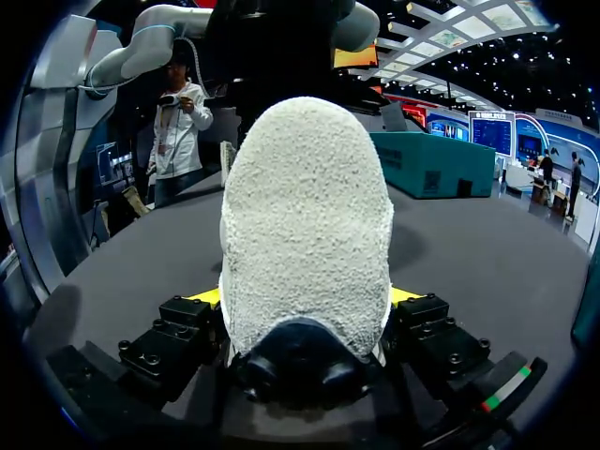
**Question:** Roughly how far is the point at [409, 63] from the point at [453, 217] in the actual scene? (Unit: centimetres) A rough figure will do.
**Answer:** About 618cm apart.

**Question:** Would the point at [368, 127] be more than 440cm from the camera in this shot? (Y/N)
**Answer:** N

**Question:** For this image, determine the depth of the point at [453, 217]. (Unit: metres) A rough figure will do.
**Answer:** That's 0.28m.

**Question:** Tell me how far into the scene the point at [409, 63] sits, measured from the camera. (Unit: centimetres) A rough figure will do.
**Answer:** 379cm or so.

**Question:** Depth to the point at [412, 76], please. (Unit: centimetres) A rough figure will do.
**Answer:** It's roughly 419cm from the lens.

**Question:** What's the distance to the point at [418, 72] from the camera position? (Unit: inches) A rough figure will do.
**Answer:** Somewhere near 161in.

